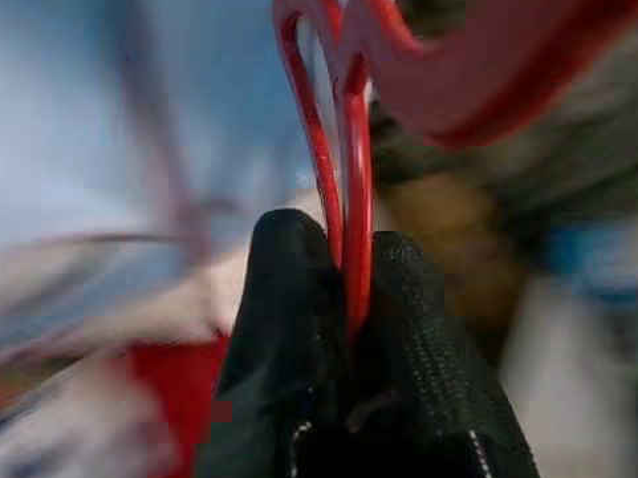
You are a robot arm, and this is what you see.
the spot at pixel column 59, row 474 observed depth - 196 millimeters
depth reading for the spot at pixel column 353, row 282 - 70 millimeters
measured distance the spot at pixel column 273, row 218 to the spot at pixel column 59, row 474 - 166 millimeters
estimated depth of the spot at pixel column 532, row 72 - 47 millimeters
closest to lens, the spot at pixel column 273, row 218 or the spot at pixel column 545, row 98 - the spot at pixel column 545, row 98
distance camera to the spot at pixel column 447, row 324 - 67 millimeters
